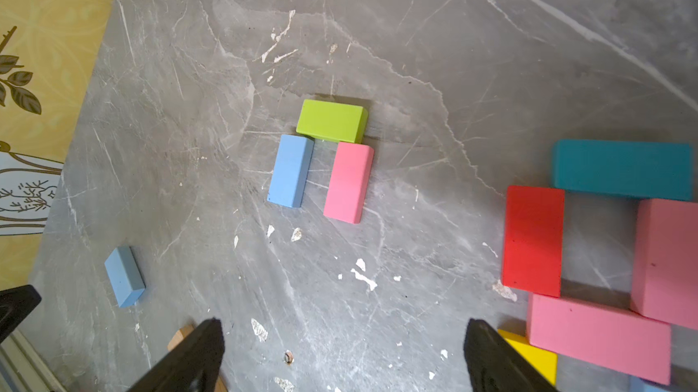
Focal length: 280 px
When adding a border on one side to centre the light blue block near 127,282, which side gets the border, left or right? left
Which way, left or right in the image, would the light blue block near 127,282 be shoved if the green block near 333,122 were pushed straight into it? left
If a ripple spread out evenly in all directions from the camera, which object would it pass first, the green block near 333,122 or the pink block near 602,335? the pink block
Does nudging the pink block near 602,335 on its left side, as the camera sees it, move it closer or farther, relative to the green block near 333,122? farther
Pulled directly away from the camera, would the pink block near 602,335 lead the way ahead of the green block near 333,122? no
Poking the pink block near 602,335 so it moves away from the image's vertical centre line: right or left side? left
